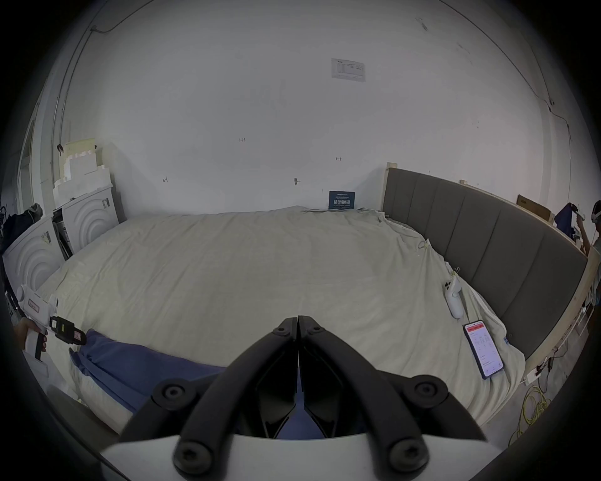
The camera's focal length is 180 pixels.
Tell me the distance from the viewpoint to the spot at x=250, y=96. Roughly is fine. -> The spot at x=250, y=96 sits about 83 cm away.
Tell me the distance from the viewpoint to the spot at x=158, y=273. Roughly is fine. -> The spot at x=158, y=273 sits about 48 cm away.
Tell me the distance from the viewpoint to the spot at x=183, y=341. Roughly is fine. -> The spot at x=183, y=341 sits about 29 cm away.
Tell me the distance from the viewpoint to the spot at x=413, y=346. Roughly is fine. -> The spot at x=413, y=346 sits about 29 cm away.
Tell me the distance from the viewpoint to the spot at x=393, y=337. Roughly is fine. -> The spot at x=393, y=337 sits about 32 cm away.
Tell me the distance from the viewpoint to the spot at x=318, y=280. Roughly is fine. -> The spot at x=318, y=280 sits about 49 cm away.
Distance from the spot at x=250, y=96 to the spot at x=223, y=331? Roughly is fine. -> I'd say 121 cm.
